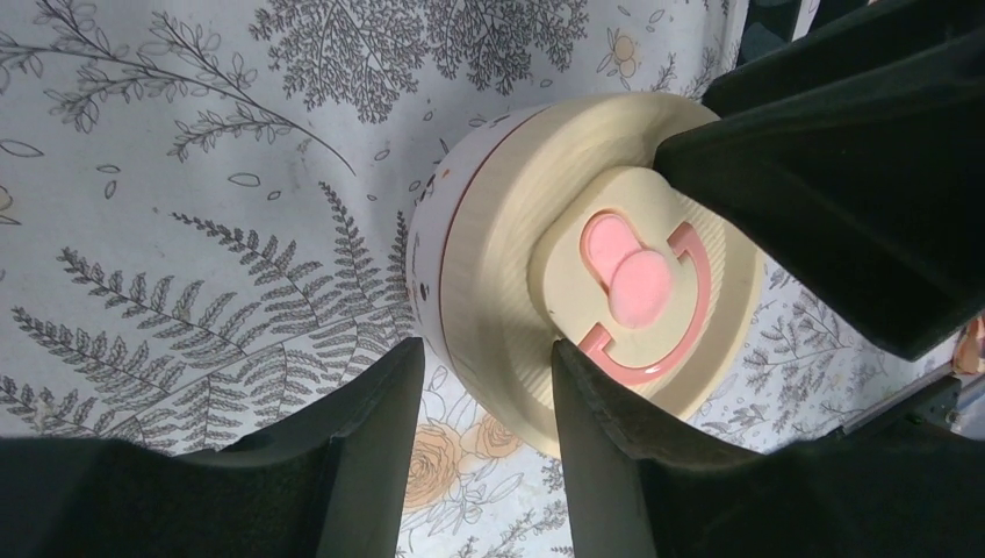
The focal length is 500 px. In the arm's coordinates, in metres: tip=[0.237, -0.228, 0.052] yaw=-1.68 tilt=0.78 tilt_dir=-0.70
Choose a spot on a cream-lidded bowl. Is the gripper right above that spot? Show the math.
Cream-lidded bowl: pixel (545, 174)
Spot straight below the gripper: (487, 347)
Gap right in the image ~ 0.008 m
Gap up in the image ~ 0.051 m
Image right, in the arm's axes = (cos(yaw), sin(yaw)) = (cos(-1.68), sin(-1.68)) = (-0.109, -0.994)
Image up, in the arm's axes = (-sin(yaw), cos(yaw)) = (0.994, -0.109)
Move = gap right * image right + gap up * image up = 0.008 * (-0.109, -0.994) + 0.051 * (0.994, -0.109) = (0.050, -0.014) m
New position = tip + move = (0.237, -0.228) + (0.050, -0.014) = (0.287, -0.242) m
Distance to move = sqrt(0.050**2 + (-0.014)**2) = 0.052 m
Lined up (within 0.02 m)? 0.052 >= 0.02, so no
